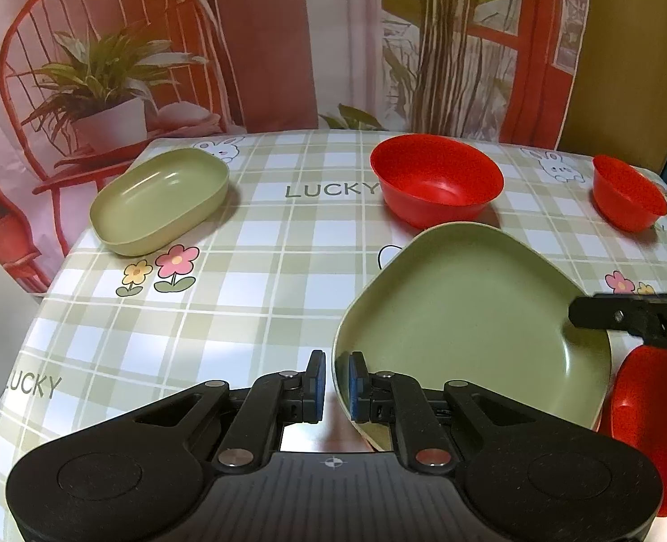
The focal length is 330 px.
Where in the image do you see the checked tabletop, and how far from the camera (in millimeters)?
[269,254], 265 millimeters

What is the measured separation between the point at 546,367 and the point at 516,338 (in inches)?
1.05

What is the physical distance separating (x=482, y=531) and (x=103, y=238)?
0.344m

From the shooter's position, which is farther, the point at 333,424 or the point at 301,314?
the point at 301,314

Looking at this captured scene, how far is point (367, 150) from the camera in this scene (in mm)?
378

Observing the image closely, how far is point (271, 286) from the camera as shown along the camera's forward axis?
0.243m

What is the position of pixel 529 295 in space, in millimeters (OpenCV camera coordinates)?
(116, 14, 173)

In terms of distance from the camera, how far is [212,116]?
0.445 metres

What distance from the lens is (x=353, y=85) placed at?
1.356ft

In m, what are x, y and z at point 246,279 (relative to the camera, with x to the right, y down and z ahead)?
(-0.065, 0.006, 0.248)

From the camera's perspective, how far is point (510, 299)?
0.579ft

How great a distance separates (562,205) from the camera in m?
0.308

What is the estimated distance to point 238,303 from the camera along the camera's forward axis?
0.765ft

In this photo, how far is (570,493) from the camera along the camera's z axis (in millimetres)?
39

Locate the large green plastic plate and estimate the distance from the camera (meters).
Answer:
(471,317), 0.175 meters

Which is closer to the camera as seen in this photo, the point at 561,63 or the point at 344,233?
the point at 344,233

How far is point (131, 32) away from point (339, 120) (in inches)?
13.16

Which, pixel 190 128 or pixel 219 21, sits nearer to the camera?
pixel 219 21

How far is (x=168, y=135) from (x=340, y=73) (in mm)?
281
